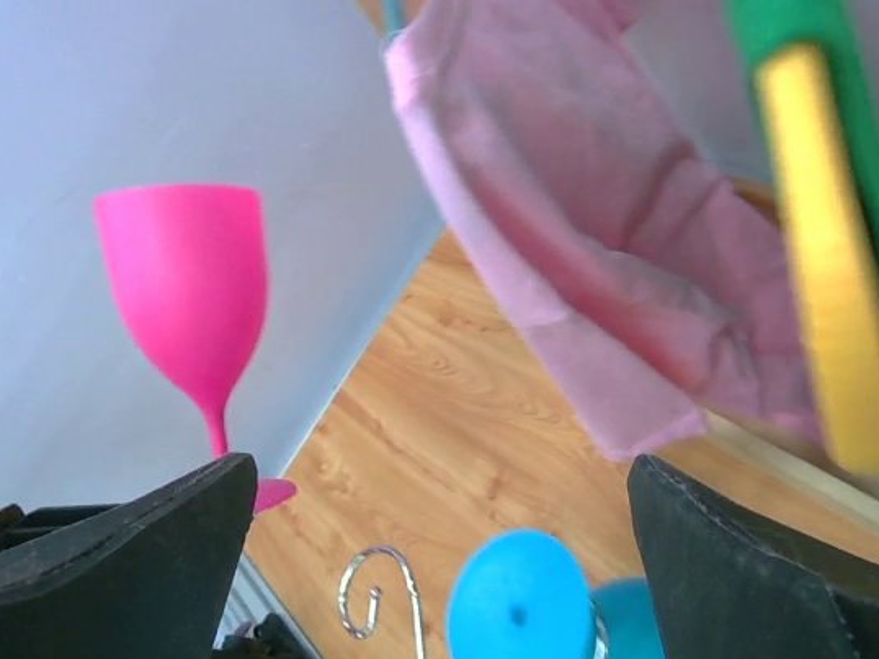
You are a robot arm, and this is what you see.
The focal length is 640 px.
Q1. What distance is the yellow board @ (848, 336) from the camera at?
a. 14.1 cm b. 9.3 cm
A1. a

